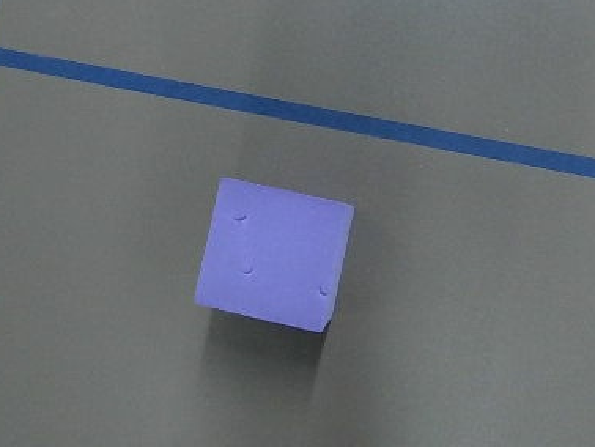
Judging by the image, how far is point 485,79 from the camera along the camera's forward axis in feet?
1.252

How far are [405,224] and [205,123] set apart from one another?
0.123 meters

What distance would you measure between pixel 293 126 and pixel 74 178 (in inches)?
4.97

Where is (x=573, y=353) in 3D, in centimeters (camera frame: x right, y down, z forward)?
(14.5, 6.8, 37.7)

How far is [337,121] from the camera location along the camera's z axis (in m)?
0.392

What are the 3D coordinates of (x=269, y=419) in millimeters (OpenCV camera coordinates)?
(-15, 106, 398)

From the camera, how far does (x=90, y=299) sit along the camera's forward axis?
16.17 inches

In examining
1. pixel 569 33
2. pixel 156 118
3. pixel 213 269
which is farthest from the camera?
pixel 156 118

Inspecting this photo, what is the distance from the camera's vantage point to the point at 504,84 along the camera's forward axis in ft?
1.248

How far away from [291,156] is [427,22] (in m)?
0.103

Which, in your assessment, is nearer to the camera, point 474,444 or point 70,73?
point 474,444

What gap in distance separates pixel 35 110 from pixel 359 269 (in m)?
0.203

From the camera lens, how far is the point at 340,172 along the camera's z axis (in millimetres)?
392

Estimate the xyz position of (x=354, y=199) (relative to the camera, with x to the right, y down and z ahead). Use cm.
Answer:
(3.1, -1.3, 39.1)

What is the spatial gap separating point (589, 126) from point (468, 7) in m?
0.091

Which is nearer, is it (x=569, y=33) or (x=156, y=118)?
(x=569, y=33)

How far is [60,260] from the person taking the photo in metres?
0.413

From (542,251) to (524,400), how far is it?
0.079 m

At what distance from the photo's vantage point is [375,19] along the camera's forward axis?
1.276ft

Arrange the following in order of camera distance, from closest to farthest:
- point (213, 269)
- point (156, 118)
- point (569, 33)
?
point (213, 269) < point (569, 33) < point (156, 118)

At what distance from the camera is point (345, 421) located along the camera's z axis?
0.393 meters

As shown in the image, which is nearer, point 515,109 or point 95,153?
point 515,109

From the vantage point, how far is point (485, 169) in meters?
0.382
